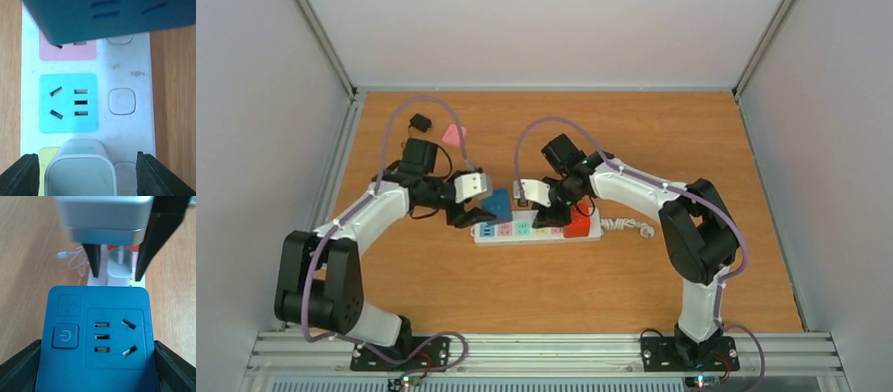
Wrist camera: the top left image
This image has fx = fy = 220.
From the end effector fingertips to the socket at (129, 122) it is 43 mm.
To be in line with the white plug at (79, 184), the fingertips should slide 3 mm to the left.
The image puts the white plug at (79, 184) at a depth of 83 mm.
